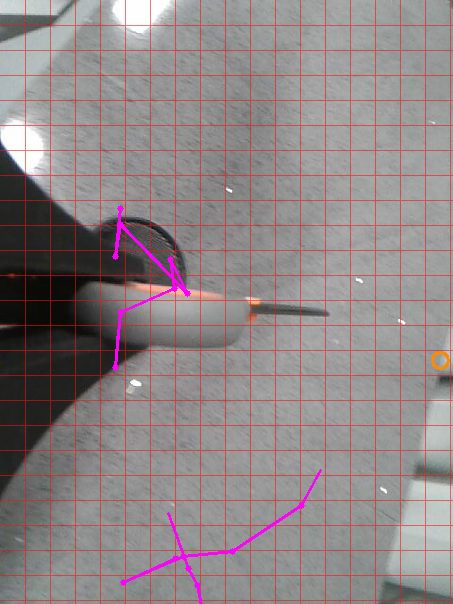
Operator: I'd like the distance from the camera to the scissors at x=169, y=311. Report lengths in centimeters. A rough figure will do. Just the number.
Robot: 8
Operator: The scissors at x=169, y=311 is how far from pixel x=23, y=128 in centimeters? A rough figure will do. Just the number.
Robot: 41
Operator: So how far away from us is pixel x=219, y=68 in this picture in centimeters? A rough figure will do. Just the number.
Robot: 54
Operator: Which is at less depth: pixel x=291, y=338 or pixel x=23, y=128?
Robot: pixel x=23, y=128
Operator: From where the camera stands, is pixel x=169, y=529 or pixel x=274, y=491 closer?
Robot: pixel x=169, y=529
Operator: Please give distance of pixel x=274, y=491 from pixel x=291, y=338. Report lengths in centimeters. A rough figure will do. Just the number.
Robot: 17
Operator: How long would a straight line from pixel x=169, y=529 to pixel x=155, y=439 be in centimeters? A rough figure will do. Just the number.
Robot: 8
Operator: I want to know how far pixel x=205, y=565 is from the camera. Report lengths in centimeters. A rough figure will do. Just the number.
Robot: 45
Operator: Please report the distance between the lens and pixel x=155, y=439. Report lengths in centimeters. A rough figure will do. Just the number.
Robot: 44
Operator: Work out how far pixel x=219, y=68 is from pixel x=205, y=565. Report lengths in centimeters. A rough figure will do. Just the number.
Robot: 53
